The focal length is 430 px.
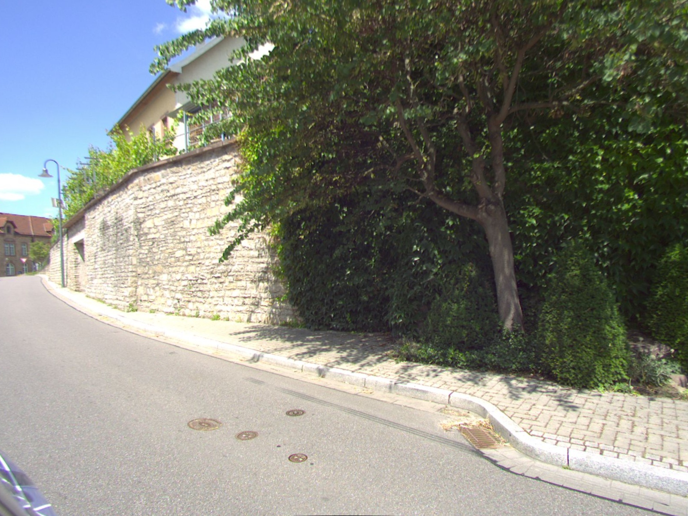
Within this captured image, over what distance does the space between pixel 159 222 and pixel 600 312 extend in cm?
1058

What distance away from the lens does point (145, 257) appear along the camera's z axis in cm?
1204

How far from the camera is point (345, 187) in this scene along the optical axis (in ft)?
23.1

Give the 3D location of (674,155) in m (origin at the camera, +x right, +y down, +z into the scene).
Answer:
(4.36, -1.31, 5.61)

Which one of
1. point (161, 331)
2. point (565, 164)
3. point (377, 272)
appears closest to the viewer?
point (565, 164)

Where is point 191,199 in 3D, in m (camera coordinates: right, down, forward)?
(-3.83, -1.43, 10.84)

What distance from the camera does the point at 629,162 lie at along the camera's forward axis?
5881 mm

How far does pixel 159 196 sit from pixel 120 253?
2941mm

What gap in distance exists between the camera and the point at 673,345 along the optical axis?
489 cm

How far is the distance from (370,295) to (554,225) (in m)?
3.15

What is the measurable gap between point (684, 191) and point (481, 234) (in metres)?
2.61

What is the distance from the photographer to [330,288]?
7968mm

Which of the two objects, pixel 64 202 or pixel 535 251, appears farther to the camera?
pixel 64 202

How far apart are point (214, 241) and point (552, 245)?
7314mm

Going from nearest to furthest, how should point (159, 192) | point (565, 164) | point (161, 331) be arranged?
point (565, 164)
point (161, 331)
point (159, 192)

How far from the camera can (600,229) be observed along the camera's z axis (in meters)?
6.09

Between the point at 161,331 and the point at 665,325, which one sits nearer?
the point at 665,325

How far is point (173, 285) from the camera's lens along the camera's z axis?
1125cm

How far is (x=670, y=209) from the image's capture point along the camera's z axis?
18.2 feet

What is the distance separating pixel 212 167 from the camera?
1040cm

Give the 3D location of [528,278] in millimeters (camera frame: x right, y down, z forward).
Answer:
(2766, 304, 6394)

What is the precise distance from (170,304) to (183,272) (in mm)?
975
